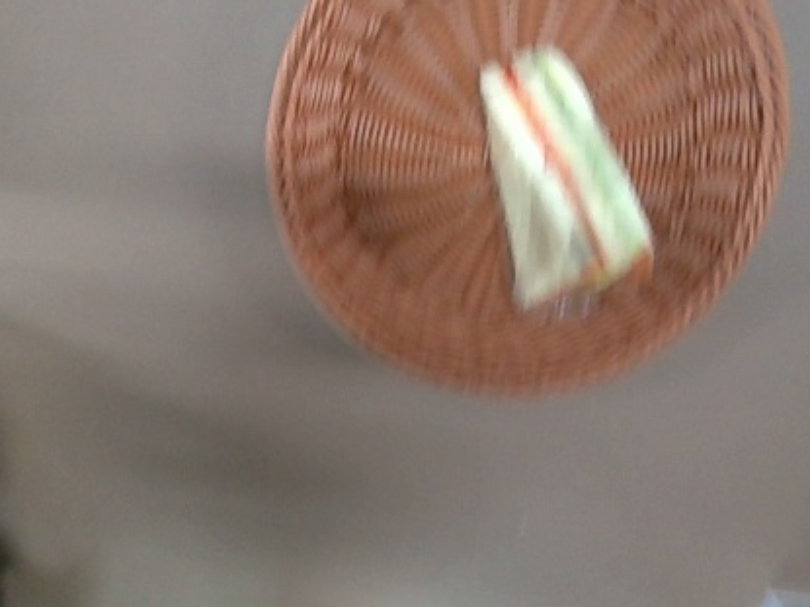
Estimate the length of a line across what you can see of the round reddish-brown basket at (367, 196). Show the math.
Actual size ≈ 29.4 cm
Edges: (266, 148), (785, 148)
Apparent size = 785 − 266 = 519 px
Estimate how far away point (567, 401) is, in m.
0.544
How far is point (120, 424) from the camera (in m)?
0.578
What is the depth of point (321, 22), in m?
0.424
